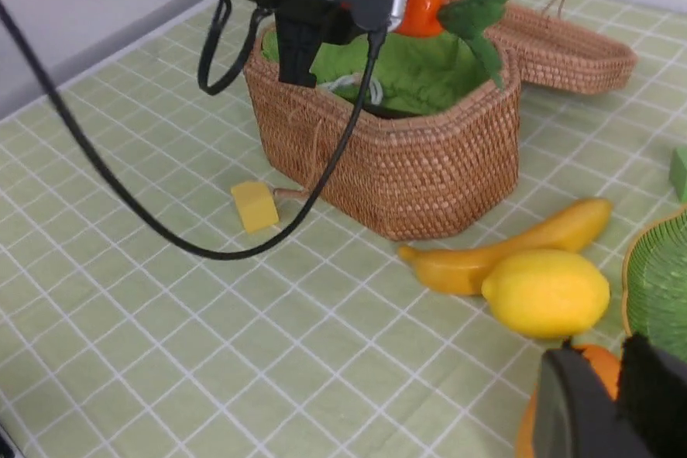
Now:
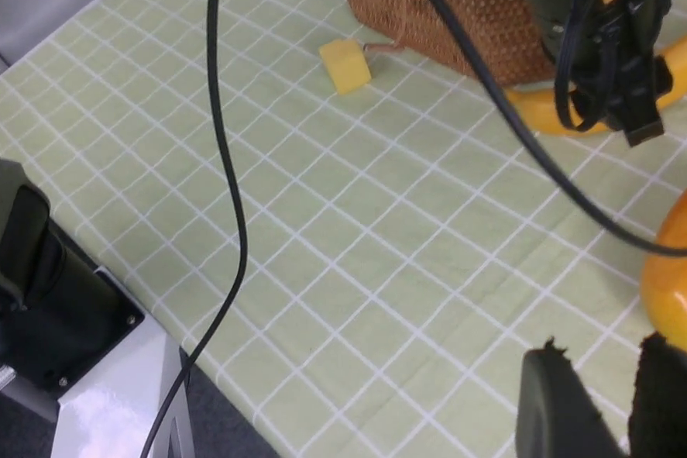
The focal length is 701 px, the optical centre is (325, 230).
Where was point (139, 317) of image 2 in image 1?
[8, 456]
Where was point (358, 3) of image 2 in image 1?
[271, 148]
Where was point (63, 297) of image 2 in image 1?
out of view
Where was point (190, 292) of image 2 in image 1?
[69, 430]
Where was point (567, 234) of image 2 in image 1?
[451, 391]
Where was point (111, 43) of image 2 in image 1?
[21, 160]
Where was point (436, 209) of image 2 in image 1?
[330, 357]
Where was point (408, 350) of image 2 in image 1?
out of view
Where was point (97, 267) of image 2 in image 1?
out of view
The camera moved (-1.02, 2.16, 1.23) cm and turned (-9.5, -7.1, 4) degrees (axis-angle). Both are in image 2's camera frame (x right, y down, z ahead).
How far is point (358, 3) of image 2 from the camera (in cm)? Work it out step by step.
Same point in image 1: (271, 148)
Lens distortion: small
Corrected for the turn = (271, 148) rotated by (9.5, 7.1, -4) degrees = (348, 28)
Disparity in y = 28 - 3 = 25 px
Pixels from centre = 28 - 230 = -202 px
Depth = (focal length * move down - pixels from centre * move ahead) / disparity = (701 * 2.16 - (-202) * 1.23) / 25 = (1514.16 - (-248.46)) / 25 = 1762.62 / 25 = 70.5 cm
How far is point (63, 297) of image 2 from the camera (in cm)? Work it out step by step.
Same point in image 1: out of view, so can't triangulate
Estimated depth ≈ 52.5 cm
